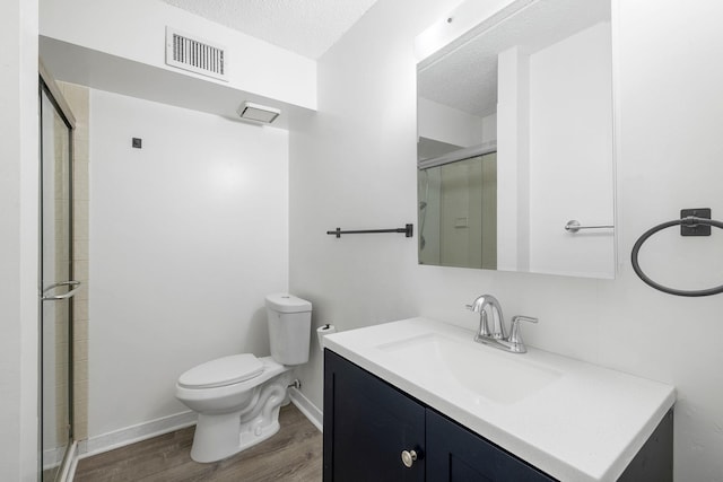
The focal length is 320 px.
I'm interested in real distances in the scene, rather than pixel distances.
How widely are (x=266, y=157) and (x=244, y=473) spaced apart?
1918mm

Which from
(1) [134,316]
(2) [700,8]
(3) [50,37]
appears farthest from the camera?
(1) [134,316]

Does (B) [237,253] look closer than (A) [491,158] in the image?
No

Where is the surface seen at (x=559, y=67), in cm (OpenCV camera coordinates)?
(55, -48, 89)

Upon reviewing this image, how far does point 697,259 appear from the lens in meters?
0.69

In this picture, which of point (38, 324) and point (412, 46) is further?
point (412, 46)

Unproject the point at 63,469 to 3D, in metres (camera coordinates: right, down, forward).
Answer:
(-1.38, 1.06, 1.48)

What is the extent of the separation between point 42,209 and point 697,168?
196cm

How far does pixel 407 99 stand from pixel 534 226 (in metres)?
0.82

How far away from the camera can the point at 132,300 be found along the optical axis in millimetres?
1885

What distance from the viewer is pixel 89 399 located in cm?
178

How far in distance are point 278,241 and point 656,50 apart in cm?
215

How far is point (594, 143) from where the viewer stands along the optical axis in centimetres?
83

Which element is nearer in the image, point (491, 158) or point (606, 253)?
point (606, 253)

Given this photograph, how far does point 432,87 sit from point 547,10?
0.44m

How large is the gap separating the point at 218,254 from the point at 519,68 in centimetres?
196

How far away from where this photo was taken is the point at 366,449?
894 millimetres

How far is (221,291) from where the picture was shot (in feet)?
7.11

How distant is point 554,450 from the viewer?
1.64ft

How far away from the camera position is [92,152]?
1.78m

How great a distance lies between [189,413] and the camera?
2031mm

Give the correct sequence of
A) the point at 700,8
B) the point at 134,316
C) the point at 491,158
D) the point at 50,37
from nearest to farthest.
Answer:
the point at 700,8, the point at 491,158, the point at 50,37, the point at 134,316

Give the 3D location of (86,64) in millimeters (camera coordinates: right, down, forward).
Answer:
(-1346, -862, 1570)
